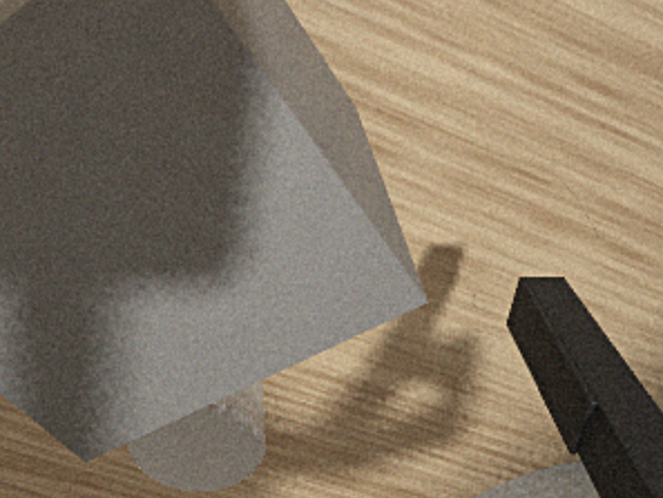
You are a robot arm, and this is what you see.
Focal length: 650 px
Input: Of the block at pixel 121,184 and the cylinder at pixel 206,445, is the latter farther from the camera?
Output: Yes
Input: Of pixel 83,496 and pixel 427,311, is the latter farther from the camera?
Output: No
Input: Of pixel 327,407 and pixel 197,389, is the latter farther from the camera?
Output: No
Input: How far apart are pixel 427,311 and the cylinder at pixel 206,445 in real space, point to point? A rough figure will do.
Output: 0.06 m
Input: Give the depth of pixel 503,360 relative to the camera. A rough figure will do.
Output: 0.18 m
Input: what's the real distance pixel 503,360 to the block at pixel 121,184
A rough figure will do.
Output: 0.13 m
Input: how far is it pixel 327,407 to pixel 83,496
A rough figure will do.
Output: 0.08 m
